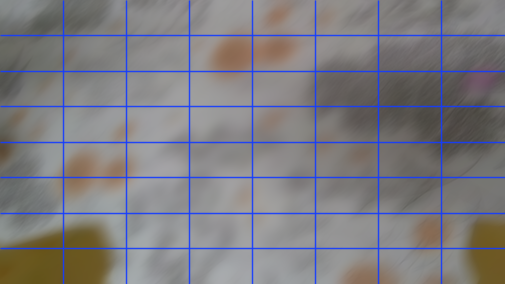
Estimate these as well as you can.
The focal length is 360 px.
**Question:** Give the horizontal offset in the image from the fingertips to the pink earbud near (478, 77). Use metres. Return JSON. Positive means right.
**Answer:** {"right_m": 0.135}

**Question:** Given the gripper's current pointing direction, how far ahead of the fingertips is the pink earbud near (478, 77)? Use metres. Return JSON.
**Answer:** {"answer_m": 0.161}

